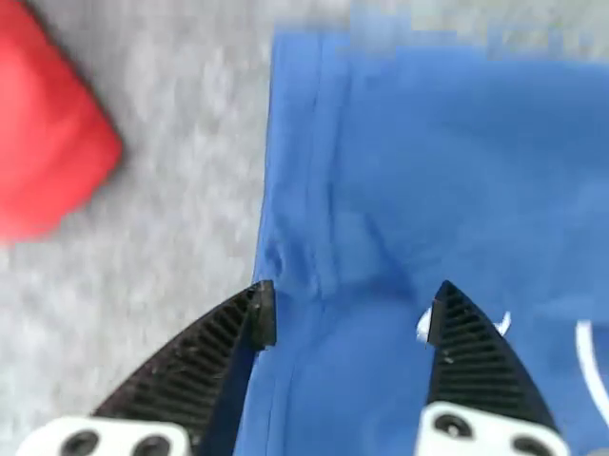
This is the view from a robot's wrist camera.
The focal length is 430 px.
Q: Please tell me the depth of point [143, 182] as seen from the camera. Reply in plain English.
A: 139 mm from the camera.
Q: Please tell me the depth of point [419, 199] as seen from the camera. Reply in plain English.
A: 144 mm from the camera.
Q: Please tell me the depth of point [195, 37] as seen from the camera. Reply in plain English.
A: 125 mm from the camera.
Q: Please tell me the depth of point [193, 63] as seen from the camera. Reply in plain English.
A: 128 mm from the camera.
